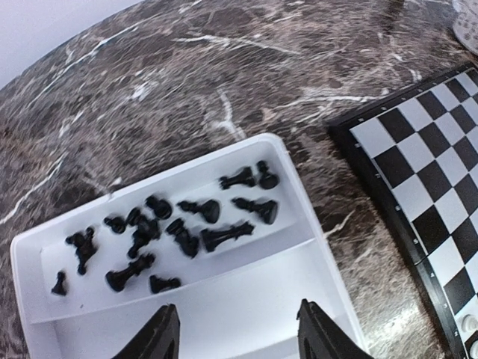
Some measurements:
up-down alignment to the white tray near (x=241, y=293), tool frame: down: 0.066 m
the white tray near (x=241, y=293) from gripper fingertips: 0.096 m
